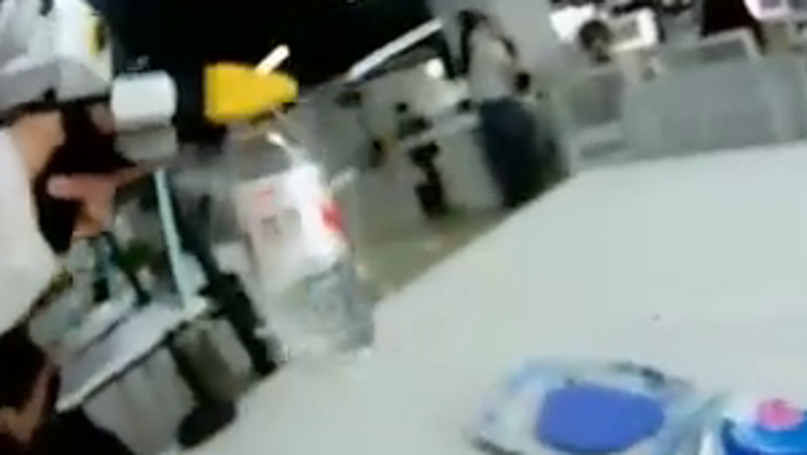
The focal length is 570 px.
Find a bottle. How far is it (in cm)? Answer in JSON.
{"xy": [305, 284], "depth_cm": 29.2}
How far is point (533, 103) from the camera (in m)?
3.540
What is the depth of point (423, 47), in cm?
464.6
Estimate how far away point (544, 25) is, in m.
4.433
